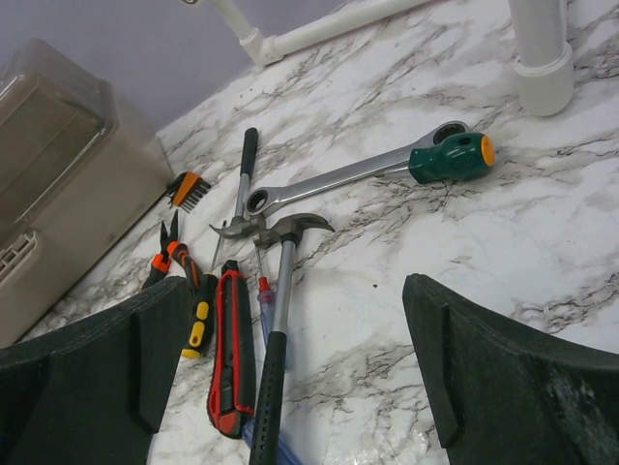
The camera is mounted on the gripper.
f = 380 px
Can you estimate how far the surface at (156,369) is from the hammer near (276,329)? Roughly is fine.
About 7 inches
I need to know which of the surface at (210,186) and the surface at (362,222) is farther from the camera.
The surface at (210,186)
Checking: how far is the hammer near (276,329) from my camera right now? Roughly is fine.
About 12 inches
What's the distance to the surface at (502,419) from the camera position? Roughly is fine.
About 3 inches
